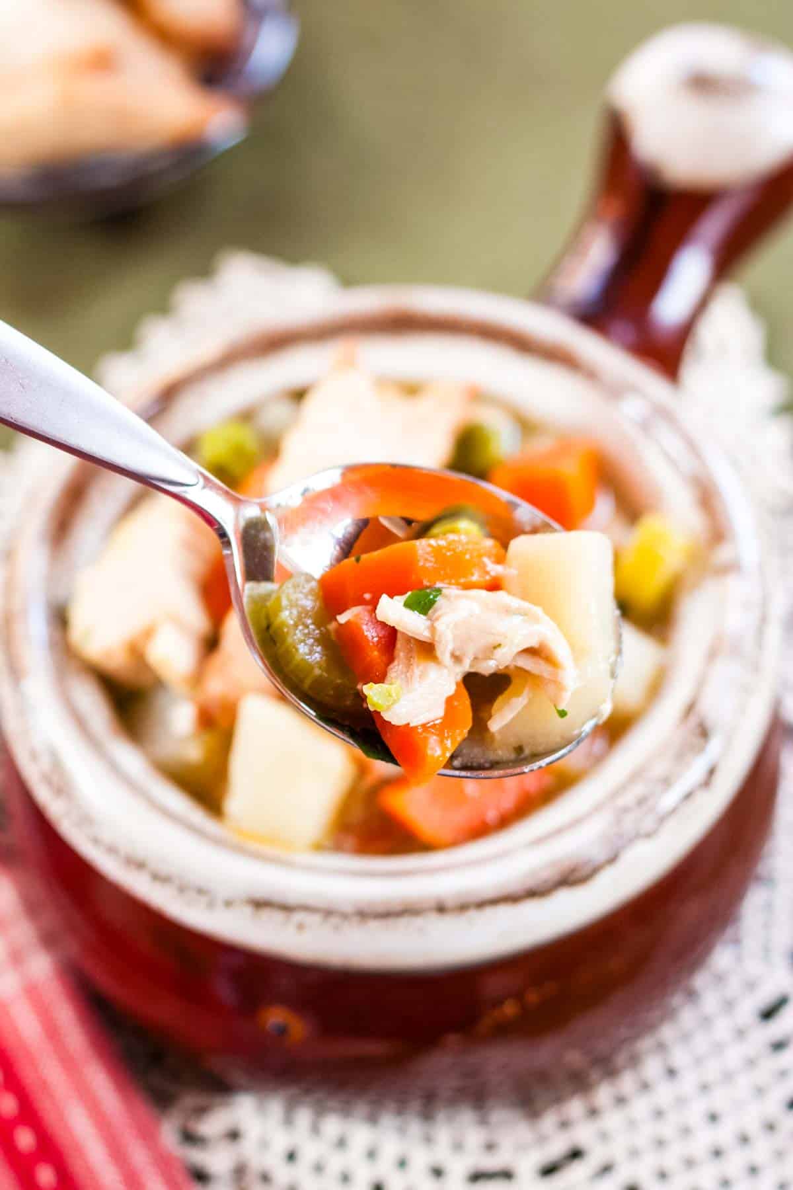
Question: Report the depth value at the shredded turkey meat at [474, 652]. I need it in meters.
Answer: 0.190 meters.

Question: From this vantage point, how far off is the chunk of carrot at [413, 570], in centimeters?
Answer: 19.7 centimeters.

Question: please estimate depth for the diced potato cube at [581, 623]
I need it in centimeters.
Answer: 19.9 centimeters.

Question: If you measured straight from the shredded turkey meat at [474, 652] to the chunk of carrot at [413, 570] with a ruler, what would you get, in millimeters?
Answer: 13 millimeters.

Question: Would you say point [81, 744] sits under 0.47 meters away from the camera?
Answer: Yep.

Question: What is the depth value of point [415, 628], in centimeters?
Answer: 18.9 centimeters.

